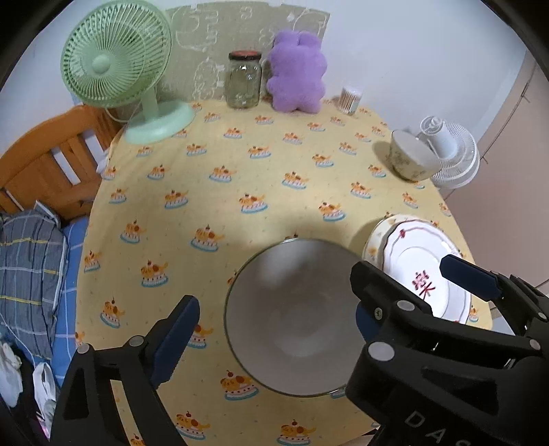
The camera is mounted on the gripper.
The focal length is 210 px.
| the point at [219, 288] observed depth | 23 cm. |
| depth at the point at [148, 362] | 6 cm. |
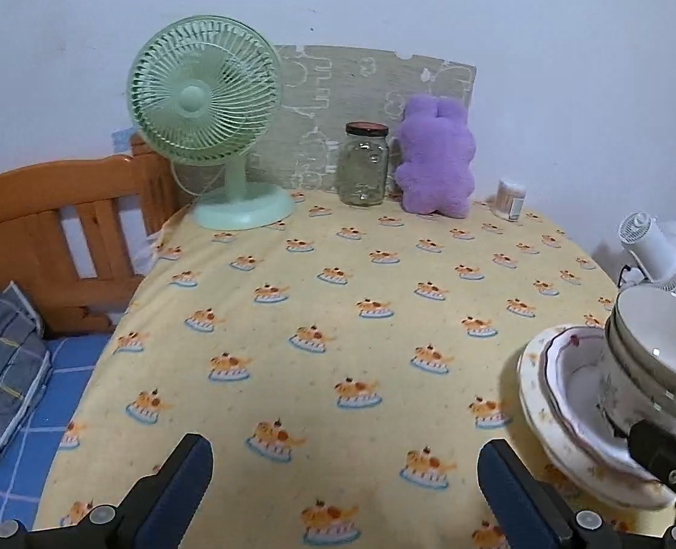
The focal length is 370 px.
| the point at [627, 162] observed depth | 69 cm. |
| depth at the point at [256, 417] | 27 cm. |
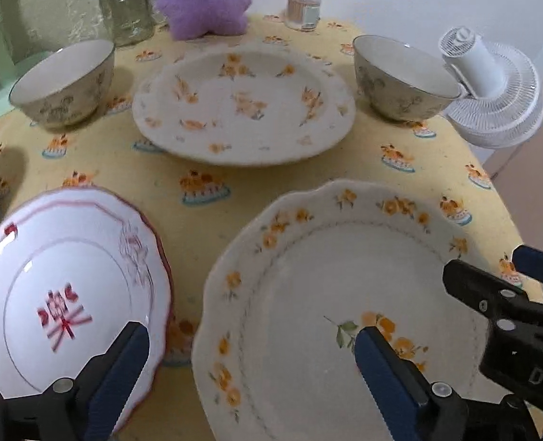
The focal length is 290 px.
| the point at [402, 307] observed depth | 18 cm. |
| depth at the point at [321, 298] | 18 cm. |
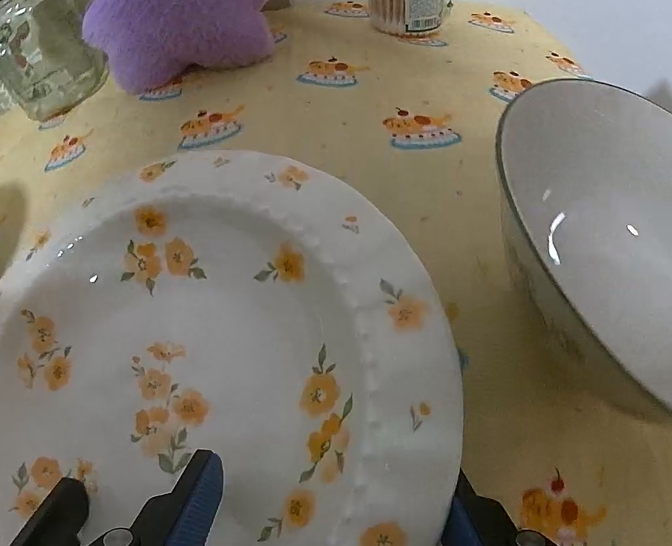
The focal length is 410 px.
| the point at [318, 488] observed depth | 10 cm. |
| depth at the point at [479, 367] | 14 cm. |
